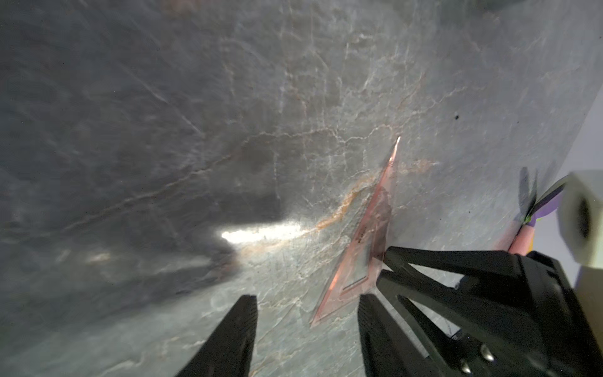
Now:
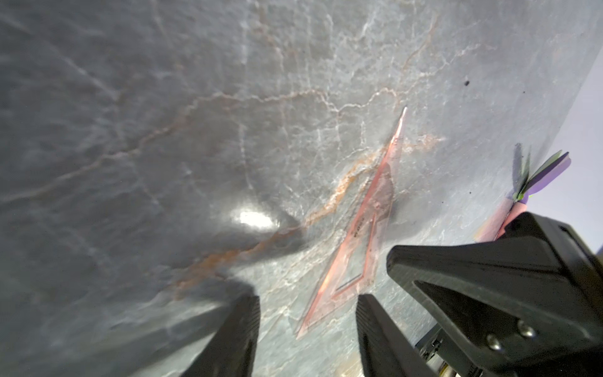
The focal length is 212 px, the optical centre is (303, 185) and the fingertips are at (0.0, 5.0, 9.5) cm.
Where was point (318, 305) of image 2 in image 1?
[328, 300]
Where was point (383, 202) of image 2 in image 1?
[382, 214]
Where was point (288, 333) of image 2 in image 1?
[299, 323]
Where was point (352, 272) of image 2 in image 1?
[356, 274]
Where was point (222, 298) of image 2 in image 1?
[251, 282]
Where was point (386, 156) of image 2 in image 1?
[384, 177]
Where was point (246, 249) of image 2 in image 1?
[271, 244]
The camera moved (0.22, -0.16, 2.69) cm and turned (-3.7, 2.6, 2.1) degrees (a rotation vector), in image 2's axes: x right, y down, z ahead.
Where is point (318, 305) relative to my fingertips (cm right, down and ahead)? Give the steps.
In image 1: (328, 300)
Lens distortion: small
Corrected for the turn = (328, 300) rotated by (3.7, -2.6, -2.1) degrees = (321, 282)
Disparity in y = 282 - 305 = -23 px
Pixels from centre = 282 - 185 = 97 px
Depth = (focal length · move down - pixels from centre · move ahead) / disparity = (212 · (-0.16) - 97 · 2.69) / (-23) = (-33.92 - 260.93) / (-23) = -294.85 / (-23) = 12.8 cm
Right of the camera ≈ 0.9 cm
Down from the camera ≈ 6.8 cm
From the fingertips = (right, down, depth) - fingertips = (0.9, 6.8, 12.8) - (0.0, 5.0, 9.5) = (0.9, 1.8, 3.3) cm
Between the fingers? no
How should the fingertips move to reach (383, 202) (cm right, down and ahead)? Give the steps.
In image 1: (382, 214)
Lens distortion: small
Corrected for the turn = (382, 214) rotated by (3.7, -2.6, -2.1) degrees = (372, 197)
Disparity in x = 372 - 383 = -11 px
Pixels from centre = 372 - 303 = 69 px
Depth = (focal length · move right - pixels from centre · move ahead) / disparity = (212 · 0.22 - 69 · 2.69) / (-11) = (46.64 - 185.61) / (-11) = -138.97 / (-11) = 12.6 cm
Right of the camera = (x - centre x) · depth / focal length = (383 - 303) · 12.6 / 212 = 4.8 cm
Down from the camera = (y - centre y) · depth / focal length = (202 - 185) · 12.6 / 212 = 1.0 cm
From the fingertips = (right, down, depth) - fingertips = (4.8, 1.0, 12.6) - (0.0, 5.0, 9.5) = (4.8, -4.0, 3.1) cm
Between the fingers? no
